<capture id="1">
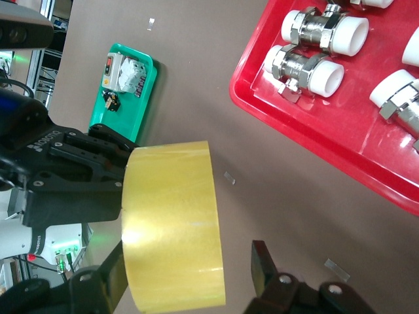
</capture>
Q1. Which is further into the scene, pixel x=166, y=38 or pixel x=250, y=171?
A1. pixel x=166, y=38

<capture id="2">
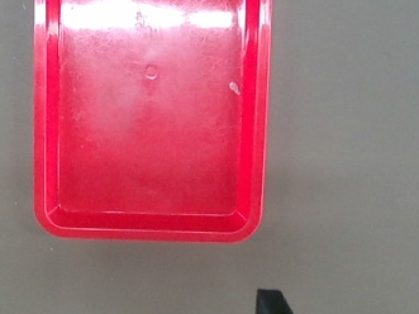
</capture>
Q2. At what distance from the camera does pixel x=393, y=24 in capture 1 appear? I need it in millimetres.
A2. 290 mm

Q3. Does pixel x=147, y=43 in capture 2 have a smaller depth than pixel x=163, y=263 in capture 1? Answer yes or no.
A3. no

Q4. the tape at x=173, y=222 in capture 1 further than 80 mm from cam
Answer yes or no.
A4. yes

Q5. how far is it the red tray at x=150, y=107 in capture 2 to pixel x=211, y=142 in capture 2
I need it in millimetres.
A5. 84 mm

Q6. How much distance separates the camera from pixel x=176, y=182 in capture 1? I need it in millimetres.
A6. 129 mm

